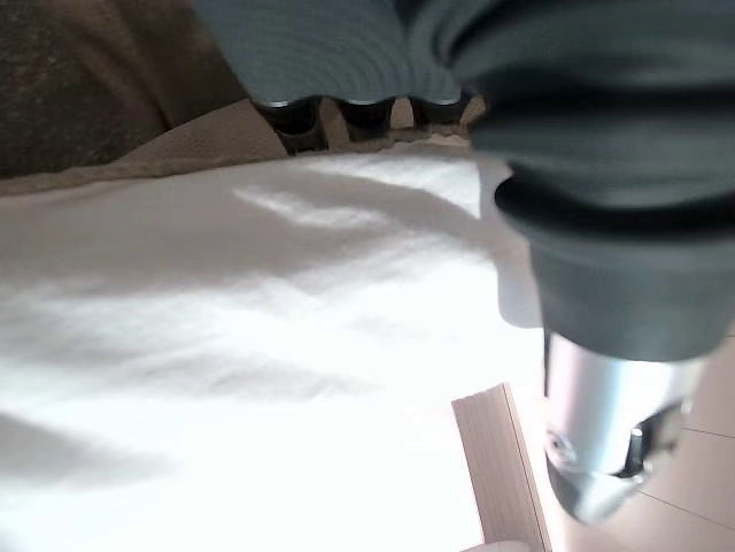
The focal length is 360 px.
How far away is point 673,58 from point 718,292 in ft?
0.168

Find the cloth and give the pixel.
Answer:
[230,345]

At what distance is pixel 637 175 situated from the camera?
2.52 inches

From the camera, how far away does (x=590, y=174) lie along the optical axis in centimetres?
6.8

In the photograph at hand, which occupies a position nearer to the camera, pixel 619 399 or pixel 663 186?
pixel 663 186

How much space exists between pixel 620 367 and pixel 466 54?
8.3 cm

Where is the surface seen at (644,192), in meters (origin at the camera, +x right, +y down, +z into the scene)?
(0.050, -0.019, 0.066)

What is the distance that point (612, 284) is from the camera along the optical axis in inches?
3.16

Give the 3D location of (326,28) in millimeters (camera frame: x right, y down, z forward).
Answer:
(-10, -57, 76)

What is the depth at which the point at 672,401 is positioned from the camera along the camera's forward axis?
0.316 ft

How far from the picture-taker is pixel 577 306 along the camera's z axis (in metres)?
0.090

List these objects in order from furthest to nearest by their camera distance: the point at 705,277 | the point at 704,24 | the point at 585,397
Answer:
1. the point at 585,397
2. the point at 705,277
3. the point at 704,24

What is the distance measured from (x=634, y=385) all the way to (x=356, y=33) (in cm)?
10.8

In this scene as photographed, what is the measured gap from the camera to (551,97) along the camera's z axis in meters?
0.065

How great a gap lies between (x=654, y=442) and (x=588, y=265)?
2.61 inches

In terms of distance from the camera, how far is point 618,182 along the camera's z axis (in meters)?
0.066

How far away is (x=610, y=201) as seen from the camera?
0.071 metres

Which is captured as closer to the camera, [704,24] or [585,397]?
[704,24]
